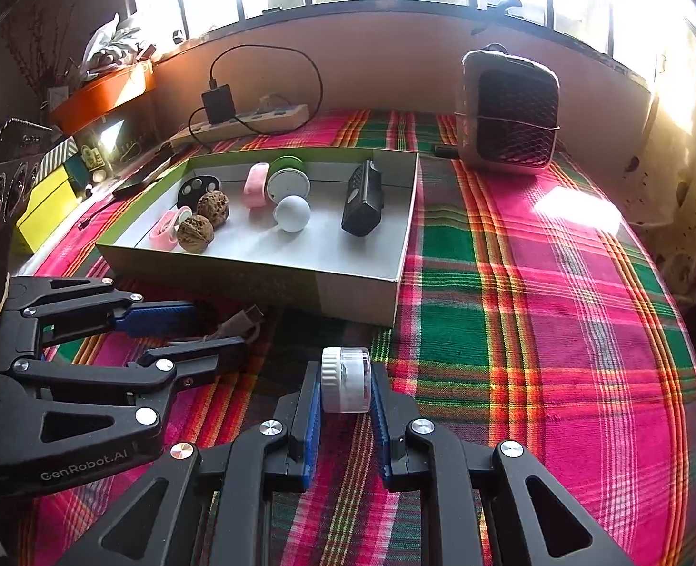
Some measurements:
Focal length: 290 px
Query: Can you estimate how far pixel (168, 295) is from the small white-capped jar at (345, 380)?
[A] 2.9 inches
[B] 5.8 inches
[C] 4.1 inches
Result: B
Query: Range to the small white-capped jar at (345, 380)?
[A] 1.9 inches
[B] 4.0 inches
Result: B
Query: Checking: how far is the plaid cloth at (535, 311) from my camera right now?
[A] 3.7 inches
[B] 14.7 inches
[C] 5.9 inches
[D] 9.3 inches
Result: C
Query: Hey, which is nearer the camera, pixel (186, 329) or pixel (386, 135)?
[A] pixel (386, 135)
[B] pixel (186, 329)
Result: B
Query: More than 10 inches between the camera and pixel (168, 295)?
[A] No
[B] Yes
Result: A
Query: Checking: how far is pixel (191, 96) from my camera right now?
[A] 36.9 inches
[B] 18.7 inches
[C] 52.0 inches
[D] 26.3 inches
Result: B
Query: dist the plaid cloth at (535, 311) to pixel (191, 96)?
[A] 27.5 inches
[B] 16.5 inches
[C] 77.1 inches
[D] 46.1 inches
Result: A
Query: At what distance from the camera does pixel (379, 185) appear?
[A] 16.4 inches
[B] 66.5 inches
[C] 8.1 inches
[D] 33.0 inches
Result: C
